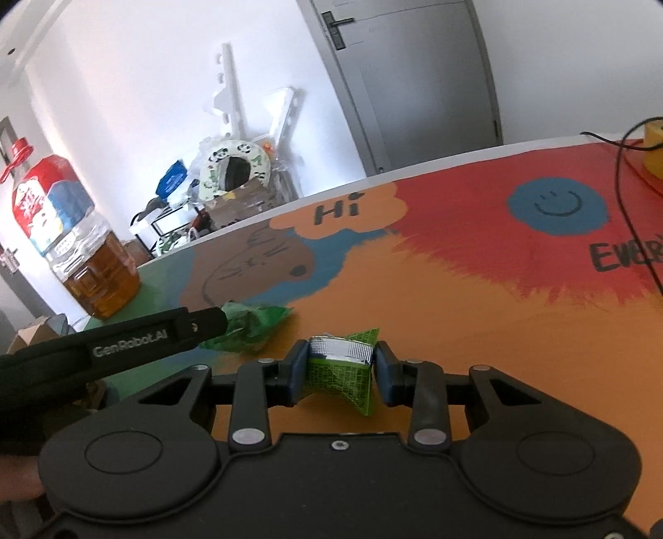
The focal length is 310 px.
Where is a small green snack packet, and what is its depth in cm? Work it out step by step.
Location: (252, 324)
Endpoints: (243, 353), (247, 305)
Apparent span = √((247 − 243)² + (353 − 305)²) = 48 px
Physical span ≈ 3.3 cm
Depth = focal length × physical span / apparent span = 310 × 3.3 / 48 = 21.3 cm
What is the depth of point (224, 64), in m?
1.304
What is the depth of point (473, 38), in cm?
117.0
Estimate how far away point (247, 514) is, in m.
0.036
